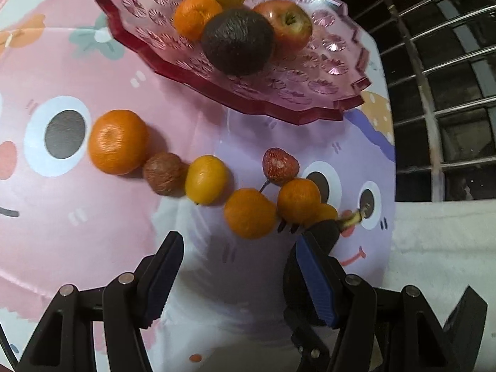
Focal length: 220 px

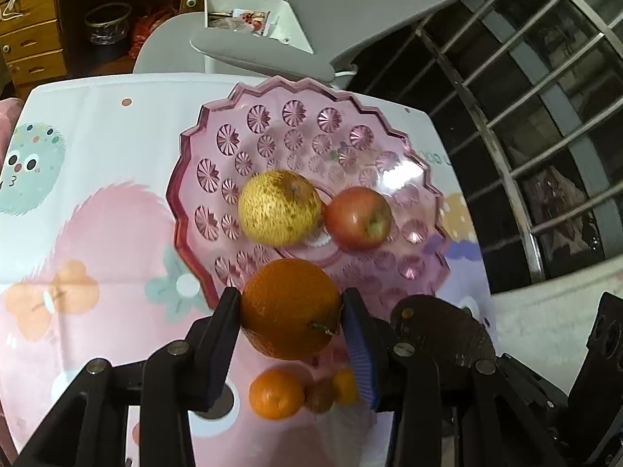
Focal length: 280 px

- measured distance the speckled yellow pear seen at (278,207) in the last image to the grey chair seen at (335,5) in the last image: 55.7cm
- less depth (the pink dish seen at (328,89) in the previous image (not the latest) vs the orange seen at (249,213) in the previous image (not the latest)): The orange
